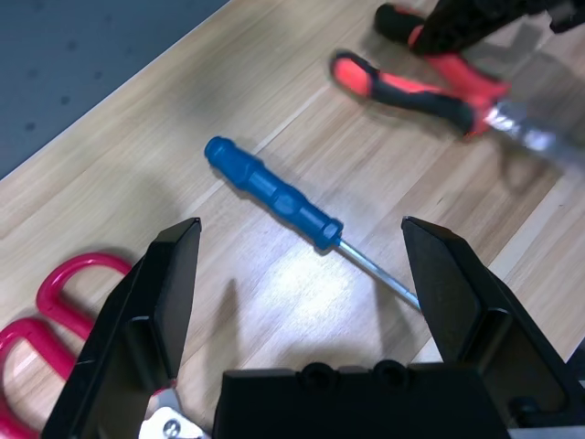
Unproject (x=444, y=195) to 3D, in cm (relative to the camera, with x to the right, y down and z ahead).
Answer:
(9.2, -1.6, 21.7)

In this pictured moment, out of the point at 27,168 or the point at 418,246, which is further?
the point at 27,168

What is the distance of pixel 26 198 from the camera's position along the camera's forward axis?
8.45 inches

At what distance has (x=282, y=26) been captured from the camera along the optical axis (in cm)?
25.6

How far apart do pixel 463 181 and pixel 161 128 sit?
0.193 meters

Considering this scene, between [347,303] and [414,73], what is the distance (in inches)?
6.39

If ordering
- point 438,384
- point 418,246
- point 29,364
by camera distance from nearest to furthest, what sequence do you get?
point 438,384, point 418,246, point 29,364

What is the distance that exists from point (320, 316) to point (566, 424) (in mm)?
142

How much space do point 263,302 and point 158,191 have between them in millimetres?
92

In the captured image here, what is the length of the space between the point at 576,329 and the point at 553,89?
0.157m

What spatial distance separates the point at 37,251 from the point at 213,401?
0.132 m

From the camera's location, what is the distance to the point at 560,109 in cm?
23.7

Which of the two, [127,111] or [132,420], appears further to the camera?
[127,111]

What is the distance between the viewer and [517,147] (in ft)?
0.752

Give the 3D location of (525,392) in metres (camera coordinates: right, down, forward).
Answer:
(0.049, 0.036, 0.075)

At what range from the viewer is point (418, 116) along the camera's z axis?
234mm

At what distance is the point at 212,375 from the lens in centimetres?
19.2

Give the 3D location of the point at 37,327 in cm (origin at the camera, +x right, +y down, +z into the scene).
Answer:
(-13.3, 5.5, 18.7)

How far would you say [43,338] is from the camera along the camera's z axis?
0.184 m

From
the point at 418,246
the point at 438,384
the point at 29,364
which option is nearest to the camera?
the point at 438,384

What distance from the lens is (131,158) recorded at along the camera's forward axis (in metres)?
0.224

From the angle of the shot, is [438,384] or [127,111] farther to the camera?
[127,111]

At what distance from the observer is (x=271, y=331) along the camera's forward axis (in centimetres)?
19.7
